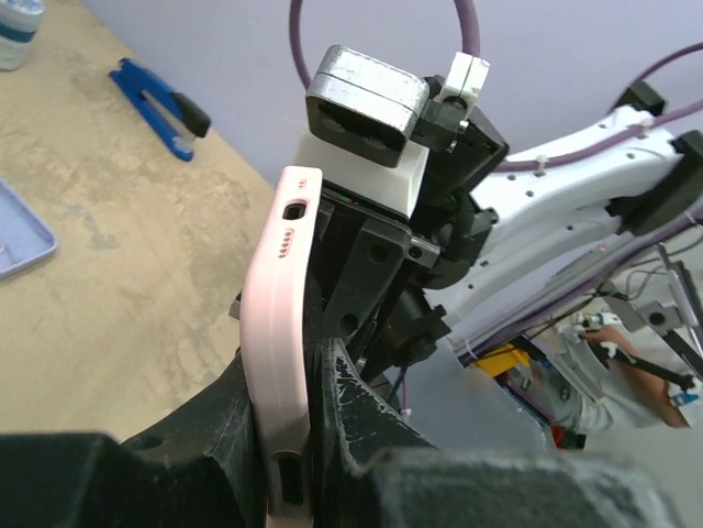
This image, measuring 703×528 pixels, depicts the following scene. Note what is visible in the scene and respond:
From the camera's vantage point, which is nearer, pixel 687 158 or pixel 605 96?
pixel 687 158

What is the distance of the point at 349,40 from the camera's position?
66.8cm

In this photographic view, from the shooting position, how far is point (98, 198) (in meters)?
0.450

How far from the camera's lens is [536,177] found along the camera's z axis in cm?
37.3

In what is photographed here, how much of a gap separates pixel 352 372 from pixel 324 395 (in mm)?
20

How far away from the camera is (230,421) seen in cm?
8.0

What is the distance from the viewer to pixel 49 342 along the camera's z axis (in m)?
0.328

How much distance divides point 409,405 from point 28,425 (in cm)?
46.6

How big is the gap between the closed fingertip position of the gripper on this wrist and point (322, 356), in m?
0.028

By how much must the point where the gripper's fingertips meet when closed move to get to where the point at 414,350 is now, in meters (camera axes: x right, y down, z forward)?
(0.082, 0.064, 0.354)

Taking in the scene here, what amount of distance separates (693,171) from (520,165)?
14.1 cm

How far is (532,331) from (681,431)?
2.503 meters

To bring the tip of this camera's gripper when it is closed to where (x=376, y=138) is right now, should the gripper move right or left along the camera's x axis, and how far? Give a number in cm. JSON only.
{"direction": "right", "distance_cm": 2.6}

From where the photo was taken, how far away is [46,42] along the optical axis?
538 millimetres

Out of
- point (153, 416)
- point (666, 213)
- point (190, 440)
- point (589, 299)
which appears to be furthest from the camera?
point (589, 299)

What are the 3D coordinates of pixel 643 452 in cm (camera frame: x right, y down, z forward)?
(163.1, 105.8, 272.2)

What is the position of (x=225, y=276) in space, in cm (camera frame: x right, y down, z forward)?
(-14.3, 1.4, 52.8)

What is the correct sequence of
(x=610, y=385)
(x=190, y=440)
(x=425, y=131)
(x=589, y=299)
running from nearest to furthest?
(x=190, y=440) → (x=425, y=131) → (x=589, y=299) → (x=610, y=385)

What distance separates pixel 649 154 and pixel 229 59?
0.570 metres

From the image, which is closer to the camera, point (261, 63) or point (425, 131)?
point (425, 131)

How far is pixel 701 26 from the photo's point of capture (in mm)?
614

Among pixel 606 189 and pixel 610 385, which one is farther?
pixel 610 385

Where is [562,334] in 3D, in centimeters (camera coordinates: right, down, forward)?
(61.5, 20.7, 141.3)

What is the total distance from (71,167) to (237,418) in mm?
464

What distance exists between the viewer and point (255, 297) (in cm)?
9.0

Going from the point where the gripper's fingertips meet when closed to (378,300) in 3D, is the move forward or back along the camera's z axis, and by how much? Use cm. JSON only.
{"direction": "forward", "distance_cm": 5.9}

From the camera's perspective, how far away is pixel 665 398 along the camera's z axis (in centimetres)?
146.8
